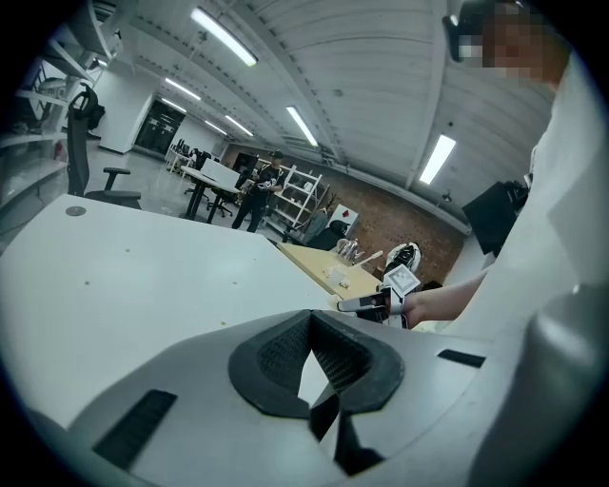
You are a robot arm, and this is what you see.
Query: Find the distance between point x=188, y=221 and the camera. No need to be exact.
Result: It's roughly 0.4 m from the lens.
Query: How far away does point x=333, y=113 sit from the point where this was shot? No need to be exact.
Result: The depth is 2.2 m.
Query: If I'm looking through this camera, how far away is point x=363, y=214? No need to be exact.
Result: I'd estimate 3.6 m.
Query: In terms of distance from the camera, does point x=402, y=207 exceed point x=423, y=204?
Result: Yep.
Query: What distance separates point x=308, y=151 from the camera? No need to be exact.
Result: Roughly 3.9 m from the viewpoint.
